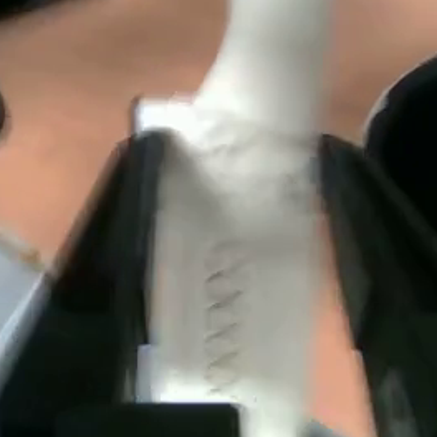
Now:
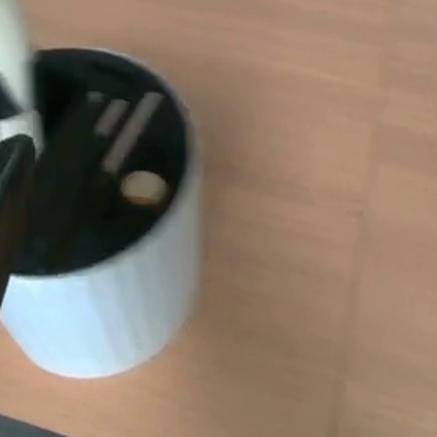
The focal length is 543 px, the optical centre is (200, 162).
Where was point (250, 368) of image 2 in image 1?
out of view
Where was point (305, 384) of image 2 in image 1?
out of view
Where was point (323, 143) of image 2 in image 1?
out of view
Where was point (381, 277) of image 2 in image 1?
out of view
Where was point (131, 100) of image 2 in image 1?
out of view
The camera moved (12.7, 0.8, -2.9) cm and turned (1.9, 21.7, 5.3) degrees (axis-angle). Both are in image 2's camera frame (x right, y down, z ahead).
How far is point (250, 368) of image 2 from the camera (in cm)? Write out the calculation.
Same point in image 1: out of view, so can't triangulate
Depth by eye ≈ 43.1 cm
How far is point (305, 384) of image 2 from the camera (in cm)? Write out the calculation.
Same point in image 1: out of view, so can't triangulate
Depth by eye ≈ 42.5 cm
